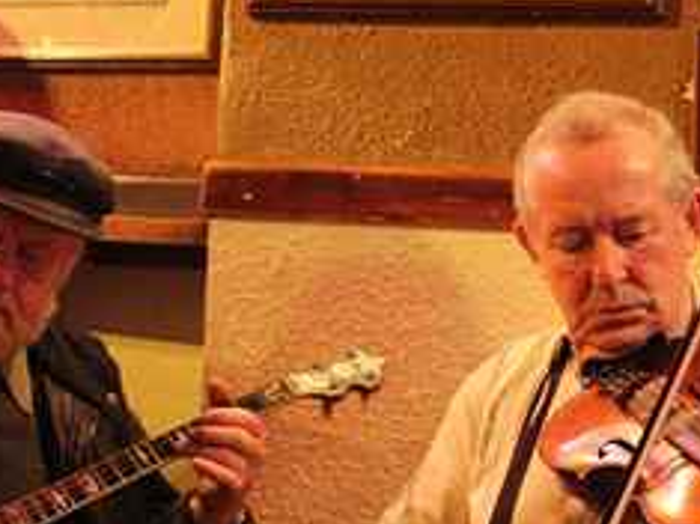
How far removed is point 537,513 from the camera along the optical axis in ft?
6.33

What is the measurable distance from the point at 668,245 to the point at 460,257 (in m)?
0.41

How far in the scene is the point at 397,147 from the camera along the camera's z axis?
2392 millimetres

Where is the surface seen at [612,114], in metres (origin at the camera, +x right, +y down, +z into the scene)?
(0.33, -0.19, 2.03)

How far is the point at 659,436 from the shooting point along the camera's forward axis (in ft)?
5.78

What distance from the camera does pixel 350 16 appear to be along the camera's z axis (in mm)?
2415

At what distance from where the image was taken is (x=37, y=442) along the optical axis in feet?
7.19

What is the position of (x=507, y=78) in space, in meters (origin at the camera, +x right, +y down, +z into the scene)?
(0.23, -0.26, 2.35)

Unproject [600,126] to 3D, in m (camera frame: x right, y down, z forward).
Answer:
(0.31, -0.17, 2.02)

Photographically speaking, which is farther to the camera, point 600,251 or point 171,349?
point 171,349

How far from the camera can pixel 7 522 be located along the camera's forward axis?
80.8 inches

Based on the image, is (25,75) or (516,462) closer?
(516,462)

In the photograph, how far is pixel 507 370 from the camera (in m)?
2.12

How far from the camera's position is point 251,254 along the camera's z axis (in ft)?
7.90

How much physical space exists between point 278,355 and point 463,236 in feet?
1.06

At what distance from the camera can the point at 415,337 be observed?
2340mm

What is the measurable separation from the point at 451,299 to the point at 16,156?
63cm

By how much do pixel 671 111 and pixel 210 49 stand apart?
0.77 metres

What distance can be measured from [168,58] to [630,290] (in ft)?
3.30

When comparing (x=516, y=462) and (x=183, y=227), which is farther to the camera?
(x=183, y=227)

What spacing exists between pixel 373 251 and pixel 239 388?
0.28 meters
